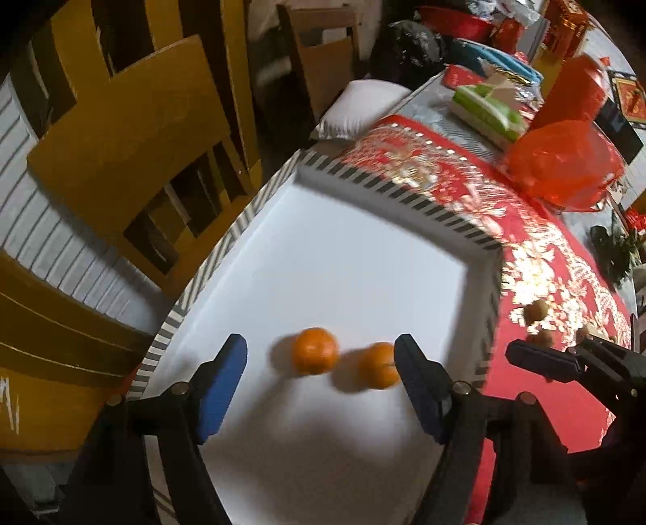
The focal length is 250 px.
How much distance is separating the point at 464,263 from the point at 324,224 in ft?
0.478

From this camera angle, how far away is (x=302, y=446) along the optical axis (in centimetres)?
14.8

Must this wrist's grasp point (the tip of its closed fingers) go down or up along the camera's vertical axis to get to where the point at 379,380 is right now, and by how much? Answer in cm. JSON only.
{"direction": "down", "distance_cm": 3.6}

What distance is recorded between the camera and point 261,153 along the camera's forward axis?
0.778m

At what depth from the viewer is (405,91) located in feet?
2.117

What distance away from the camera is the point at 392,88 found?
644 mm

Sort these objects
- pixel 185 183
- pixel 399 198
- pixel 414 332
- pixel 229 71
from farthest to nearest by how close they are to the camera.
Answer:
pixel 185 183, pixel 229 71, pixel 399 198, pixel 414 332

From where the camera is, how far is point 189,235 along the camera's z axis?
0.685 metres

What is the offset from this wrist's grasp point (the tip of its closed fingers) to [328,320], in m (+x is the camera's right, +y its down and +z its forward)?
(0.006, 0.003, 0.060)

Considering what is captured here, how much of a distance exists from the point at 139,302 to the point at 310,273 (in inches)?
25.19

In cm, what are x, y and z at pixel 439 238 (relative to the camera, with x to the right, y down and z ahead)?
(11.7, -3.3, 22.3)

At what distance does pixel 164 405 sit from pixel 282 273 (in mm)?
150

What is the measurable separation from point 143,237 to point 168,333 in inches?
19.52

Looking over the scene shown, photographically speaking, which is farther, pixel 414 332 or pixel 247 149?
pixel 247 149

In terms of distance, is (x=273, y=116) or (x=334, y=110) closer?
(x=334, y=110)

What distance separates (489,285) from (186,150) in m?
0.559

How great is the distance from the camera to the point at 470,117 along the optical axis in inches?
13.57

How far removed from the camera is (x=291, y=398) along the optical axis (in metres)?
0.163

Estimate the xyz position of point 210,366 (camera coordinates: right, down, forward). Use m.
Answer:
(-0.045, 0.039, 0.088)

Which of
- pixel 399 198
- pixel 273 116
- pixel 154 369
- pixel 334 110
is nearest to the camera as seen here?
pixel 154 369

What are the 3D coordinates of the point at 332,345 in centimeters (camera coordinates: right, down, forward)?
(0.7, 4.9, 15.9)

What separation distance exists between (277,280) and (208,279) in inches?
2.24

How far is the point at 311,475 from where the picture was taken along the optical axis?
0.452 feet

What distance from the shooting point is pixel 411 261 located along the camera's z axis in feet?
0.711

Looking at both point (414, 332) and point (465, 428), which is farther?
point (414, 332)

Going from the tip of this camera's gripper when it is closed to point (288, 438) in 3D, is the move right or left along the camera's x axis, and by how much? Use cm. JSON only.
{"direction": "left", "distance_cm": 2.4}

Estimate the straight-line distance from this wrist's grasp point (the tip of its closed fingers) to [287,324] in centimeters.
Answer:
6.3
